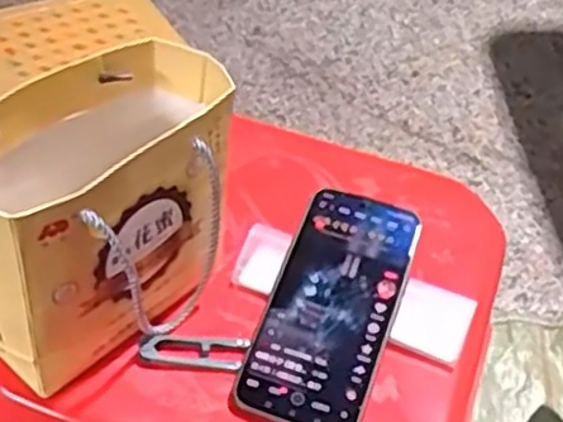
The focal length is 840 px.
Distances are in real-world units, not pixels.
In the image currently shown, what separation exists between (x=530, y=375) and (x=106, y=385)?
733 mm

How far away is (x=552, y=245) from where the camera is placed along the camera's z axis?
1253mm

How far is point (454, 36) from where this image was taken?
158.4 centimetres

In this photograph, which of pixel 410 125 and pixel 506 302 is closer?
pixel 506 302

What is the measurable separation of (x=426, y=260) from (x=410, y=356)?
88 mm

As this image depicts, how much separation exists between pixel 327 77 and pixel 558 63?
419mm

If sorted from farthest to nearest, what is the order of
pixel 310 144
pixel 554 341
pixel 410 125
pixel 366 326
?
pixel 410 125 → pixel 554 341 → pixel 310 144 → pixel 366 326

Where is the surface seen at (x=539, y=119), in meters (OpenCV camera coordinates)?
(0.435, -0.155, 1.438)

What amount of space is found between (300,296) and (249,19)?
1.125 m

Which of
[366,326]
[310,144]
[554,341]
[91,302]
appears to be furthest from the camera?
[554,341]

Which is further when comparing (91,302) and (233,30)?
(233,30)

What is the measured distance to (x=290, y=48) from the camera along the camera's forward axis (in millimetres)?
1520

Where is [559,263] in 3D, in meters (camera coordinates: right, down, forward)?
(0.401, 0.076, 1.231)

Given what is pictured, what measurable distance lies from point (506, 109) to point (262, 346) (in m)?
1.059

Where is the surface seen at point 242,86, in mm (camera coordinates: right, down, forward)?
(-68, -215, 1447)

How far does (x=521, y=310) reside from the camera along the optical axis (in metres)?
1.157

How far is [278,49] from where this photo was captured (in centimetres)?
151.5

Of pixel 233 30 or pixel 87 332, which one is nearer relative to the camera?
pixel 87 332

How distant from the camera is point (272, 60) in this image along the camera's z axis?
1.493 metres

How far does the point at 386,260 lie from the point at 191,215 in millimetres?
128

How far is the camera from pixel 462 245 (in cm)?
59.3

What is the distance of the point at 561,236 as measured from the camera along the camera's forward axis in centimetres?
127.2

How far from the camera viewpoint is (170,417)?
1.580 feet
